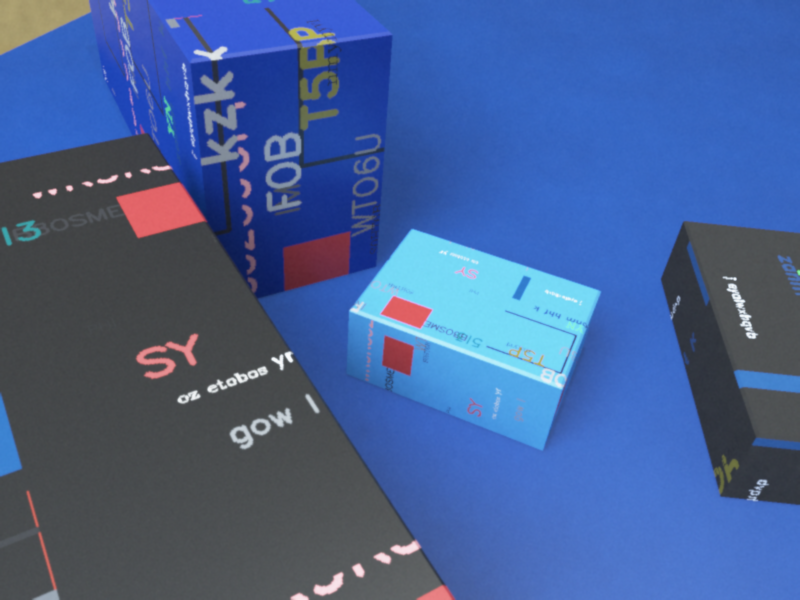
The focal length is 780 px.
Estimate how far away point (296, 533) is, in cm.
13.6
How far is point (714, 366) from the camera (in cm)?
23.5
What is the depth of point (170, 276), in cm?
18.4
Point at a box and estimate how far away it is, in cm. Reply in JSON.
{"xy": [471, 335], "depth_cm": 22.3}
